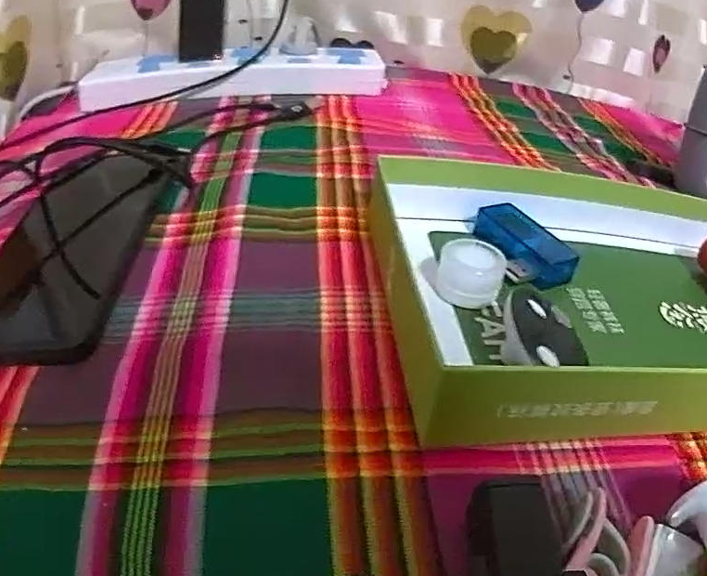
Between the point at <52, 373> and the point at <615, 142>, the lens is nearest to the point at <52, 373>.
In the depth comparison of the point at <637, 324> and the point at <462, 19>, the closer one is the point at <637, 324>.
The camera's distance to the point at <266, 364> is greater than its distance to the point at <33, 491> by 0.05 meters.
